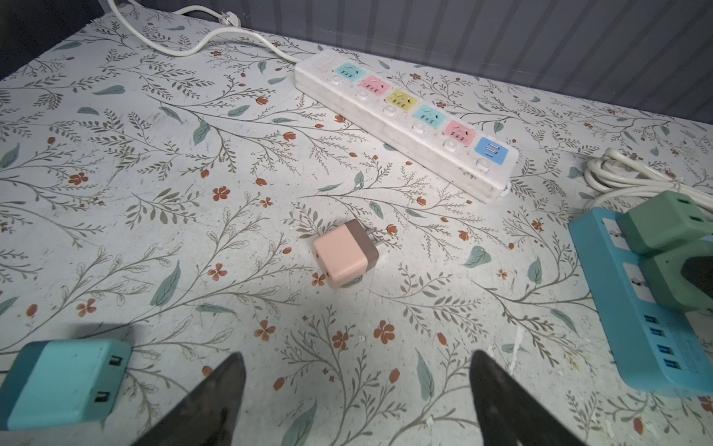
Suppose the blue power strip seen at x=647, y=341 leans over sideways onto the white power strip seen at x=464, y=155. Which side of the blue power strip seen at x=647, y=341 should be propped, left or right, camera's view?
left
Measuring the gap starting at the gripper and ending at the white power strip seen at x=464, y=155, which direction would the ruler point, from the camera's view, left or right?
right
